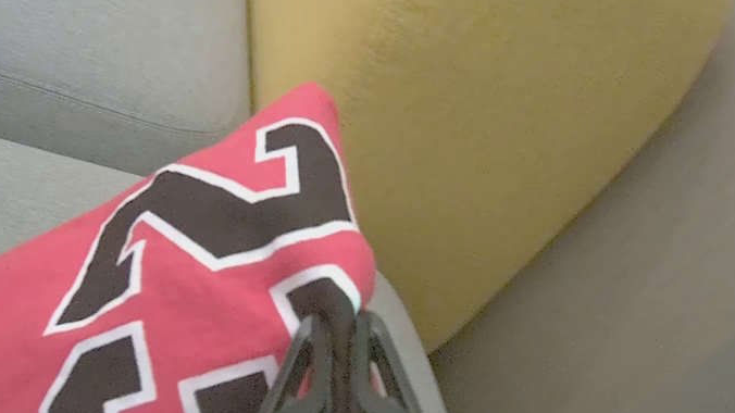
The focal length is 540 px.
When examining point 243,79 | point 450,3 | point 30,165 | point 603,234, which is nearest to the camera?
point 30,165

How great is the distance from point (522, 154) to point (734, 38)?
19.4 centimetres

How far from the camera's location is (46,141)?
17.31 inches

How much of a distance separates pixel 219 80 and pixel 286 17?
0.106 m

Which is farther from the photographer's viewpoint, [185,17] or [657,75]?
[185,17]

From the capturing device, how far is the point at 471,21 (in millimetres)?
416

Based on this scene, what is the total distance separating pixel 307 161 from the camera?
115 mm

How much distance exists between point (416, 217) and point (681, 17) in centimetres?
26.4

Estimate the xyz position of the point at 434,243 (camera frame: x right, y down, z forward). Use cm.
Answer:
(6.7, 3.8, 54.4)

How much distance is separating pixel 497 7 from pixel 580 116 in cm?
12.9

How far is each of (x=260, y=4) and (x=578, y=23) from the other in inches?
15.70

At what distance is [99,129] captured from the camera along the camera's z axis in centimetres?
46.2

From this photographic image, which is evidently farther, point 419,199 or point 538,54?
point 419,199

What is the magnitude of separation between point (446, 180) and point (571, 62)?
134 millimetres

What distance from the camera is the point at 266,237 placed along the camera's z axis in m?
0.103

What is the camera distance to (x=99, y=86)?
476 millimetres

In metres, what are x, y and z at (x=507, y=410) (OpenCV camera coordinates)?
(0.151, 0.219, 0.561)

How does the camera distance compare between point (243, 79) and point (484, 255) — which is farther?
point (243, 79)

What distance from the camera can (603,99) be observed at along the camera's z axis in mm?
476

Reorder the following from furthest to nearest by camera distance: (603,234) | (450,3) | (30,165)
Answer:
1. (603,234)
2. (450,3)
3. (30,165)

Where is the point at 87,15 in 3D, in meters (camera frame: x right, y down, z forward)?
(-0.274, -0.186, 0.536)

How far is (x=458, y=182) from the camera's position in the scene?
19.69 inches

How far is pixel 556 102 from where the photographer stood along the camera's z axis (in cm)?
46.6
